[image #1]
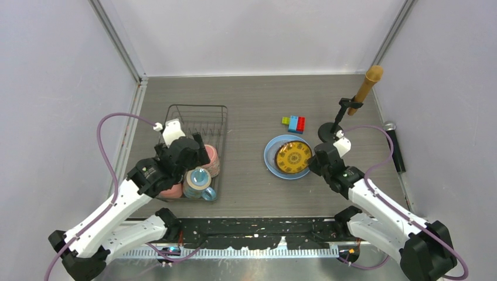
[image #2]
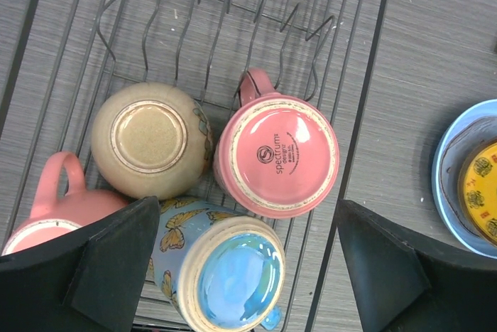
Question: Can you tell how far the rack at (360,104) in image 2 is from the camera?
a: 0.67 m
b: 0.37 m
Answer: b

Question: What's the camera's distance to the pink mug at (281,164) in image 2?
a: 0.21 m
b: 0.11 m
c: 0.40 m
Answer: a

